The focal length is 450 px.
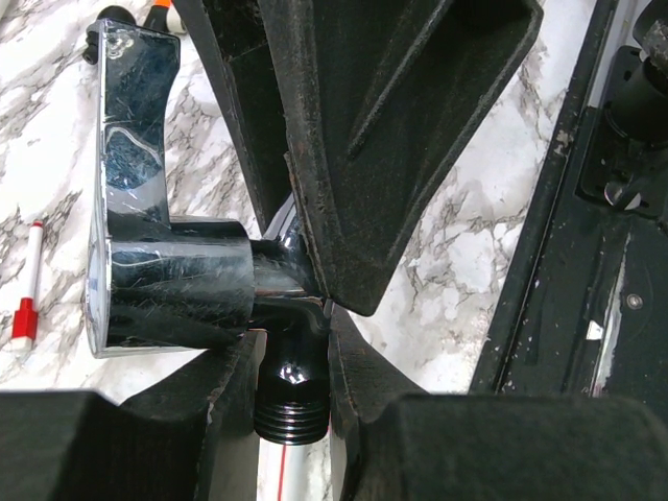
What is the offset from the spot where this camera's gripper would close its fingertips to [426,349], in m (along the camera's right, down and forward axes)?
(0.084, 0.056, 0.202)

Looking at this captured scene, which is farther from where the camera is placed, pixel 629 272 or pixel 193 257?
pixel 629 272

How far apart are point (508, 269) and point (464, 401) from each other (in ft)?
1.214

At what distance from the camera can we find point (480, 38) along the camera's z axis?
0.348 ft

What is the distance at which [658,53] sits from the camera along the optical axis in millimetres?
348

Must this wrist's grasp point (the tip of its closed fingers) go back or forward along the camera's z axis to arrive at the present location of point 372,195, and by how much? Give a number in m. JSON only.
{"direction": "back", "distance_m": 0.048}

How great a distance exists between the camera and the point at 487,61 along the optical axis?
105 mm

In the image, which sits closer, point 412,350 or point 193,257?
point 193,257

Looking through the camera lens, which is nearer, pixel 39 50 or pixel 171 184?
pixel 171 184

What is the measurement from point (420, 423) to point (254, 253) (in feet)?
0.237

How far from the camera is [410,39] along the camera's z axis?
96 millimetres

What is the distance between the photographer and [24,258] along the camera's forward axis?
377 mm

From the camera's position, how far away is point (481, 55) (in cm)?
10.6

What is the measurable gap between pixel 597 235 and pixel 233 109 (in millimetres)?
377

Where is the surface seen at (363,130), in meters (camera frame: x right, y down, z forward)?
(0.006, -0.025, 0.096)

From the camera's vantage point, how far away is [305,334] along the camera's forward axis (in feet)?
0.353

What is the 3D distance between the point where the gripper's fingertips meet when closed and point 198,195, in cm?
28.8

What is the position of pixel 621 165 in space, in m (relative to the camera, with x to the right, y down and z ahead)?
(0.258, -0.076, 0.411)

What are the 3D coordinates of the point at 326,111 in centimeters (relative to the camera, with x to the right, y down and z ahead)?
(-0.2, -2.8, 9.0)

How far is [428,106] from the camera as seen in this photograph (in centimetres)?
10.6

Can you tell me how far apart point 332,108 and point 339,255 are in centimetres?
3.0

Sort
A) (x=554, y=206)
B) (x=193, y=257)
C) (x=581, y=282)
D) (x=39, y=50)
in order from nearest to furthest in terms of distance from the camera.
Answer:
(x=193, y=257), (x=581, y=282), (x=554, y=206), (x=39, y=50)

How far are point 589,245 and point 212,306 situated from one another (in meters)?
0.384

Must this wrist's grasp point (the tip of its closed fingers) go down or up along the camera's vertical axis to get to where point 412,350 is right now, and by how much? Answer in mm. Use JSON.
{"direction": "down", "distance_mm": 56}

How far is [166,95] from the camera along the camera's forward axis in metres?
0.093

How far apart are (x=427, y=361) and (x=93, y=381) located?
0.838ft

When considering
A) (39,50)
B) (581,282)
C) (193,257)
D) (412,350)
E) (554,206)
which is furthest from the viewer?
(39,50)
